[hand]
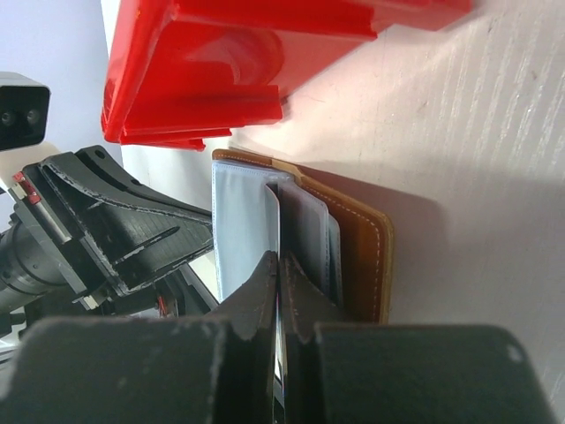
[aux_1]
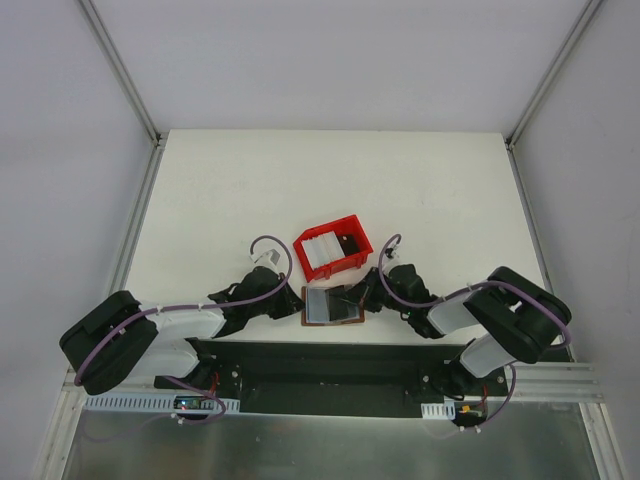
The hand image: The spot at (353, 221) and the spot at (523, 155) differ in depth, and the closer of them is the spot at (523, 155).
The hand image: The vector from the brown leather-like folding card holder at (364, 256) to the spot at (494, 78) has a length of 7 centimetres.
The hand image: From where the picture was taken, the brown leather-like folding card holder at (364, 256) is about 13 centimetres away.
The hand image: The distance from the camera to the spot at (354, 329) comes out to 3 centimetres.
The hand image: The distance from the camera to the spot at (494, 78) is 8 centimetres.
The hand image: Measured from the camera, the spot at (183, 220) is 22 centimetres away.
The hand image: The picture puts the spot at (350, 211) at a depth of 13 centimetres.
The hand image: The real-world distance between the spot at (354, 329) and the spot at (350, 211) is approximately 10 centimetres.
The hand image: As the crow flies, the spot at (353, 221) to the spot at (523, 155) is 6 centimetres.
